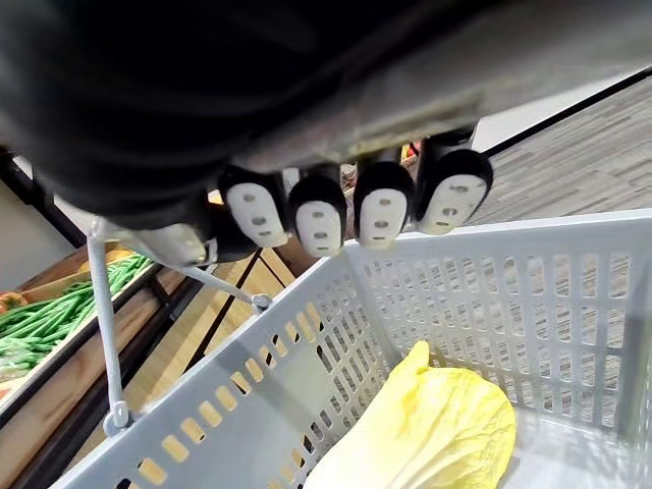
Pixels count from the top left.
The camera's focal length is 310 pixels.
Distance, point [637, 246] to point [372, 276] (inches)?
7.1 inches

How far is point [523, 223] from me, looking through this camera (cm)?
19.2 centimeters

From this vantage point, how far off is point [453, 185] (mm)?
76 millimeters

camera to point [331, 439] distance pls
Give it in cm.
28.1 centimeters

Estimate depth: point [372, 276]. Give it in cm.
29.8 centimeters

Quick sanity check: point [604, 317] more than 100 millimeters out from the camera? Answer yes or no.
Yes

